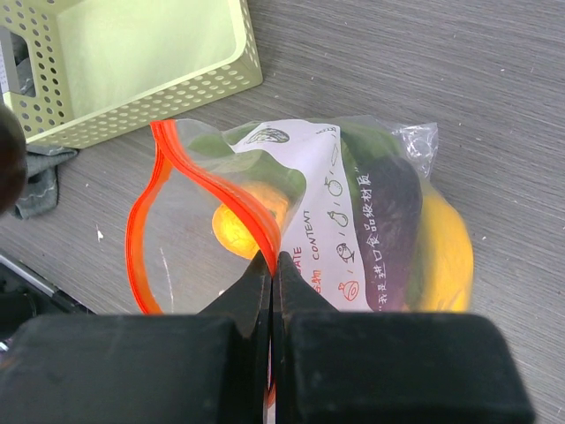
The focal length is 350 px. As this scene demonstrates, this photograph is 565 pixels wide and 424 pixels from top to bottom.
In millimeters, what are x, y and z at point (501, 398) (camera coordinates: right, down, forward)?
(19, 16, 30)

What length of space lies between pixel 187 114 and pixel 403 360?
41.8cm

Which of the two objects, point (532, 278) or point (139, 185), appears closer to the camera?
point (532, 278)

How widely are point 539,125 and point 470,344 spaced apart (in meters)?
0.357

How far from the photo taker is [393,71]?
0.340 m

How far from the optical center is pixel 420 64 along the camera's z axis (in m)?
0.332

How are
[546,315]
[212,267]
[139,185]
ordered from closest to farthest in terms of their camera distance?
[546,315] → [212,267] → [139,185]

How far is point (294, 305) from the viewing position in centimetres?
8.7

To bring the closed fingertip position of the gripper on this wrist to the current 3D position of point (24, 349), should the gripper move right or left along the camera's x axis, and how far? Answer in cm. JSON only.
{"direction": "left", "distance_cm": 2.2}

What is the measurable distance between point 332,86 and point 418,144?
107 mm

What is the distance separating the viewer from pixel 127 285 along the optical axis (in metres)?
0.443

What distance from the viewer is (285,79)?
14.73 inches

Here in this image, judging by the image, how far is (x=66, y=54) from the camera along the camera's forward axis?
1.518 feet

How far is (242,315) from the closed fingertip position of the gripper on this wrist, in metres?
0.070

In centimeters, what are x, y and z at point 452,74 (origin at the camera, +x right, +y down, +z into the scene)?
(16.5, -13.3, 32.4)

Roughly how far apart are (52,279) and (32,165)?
6.26 inches

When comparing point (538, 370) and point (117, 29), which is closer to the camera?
point (538, 370)

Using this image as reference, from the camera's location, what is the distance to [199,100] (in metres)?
0.380

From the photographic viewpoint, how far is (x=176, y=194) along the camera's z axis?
417mm

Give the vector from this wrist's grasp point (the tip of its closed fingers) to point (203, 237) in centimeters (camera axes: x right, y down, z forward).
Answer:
(-8.5, 0.7, 25.8)

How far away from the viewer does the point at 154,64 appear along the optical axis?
0.422m

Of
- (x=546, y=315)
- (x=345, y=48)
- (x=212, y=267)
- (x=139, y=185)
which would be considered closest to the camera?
(x=546, y=315)

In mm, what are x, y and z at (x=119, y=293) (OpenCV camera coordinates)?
(-205, 100, 446)

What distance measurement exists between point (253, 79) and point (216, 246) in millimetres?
188

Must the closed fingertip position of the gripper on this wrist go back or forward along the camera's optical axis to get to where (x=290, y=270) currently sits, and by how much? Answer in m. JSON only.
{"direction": "back", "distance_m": 0.032}

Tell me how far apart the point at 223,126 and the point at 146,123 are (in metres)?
0.099

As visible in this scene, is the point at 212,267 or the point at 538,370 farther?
the point at 212,267
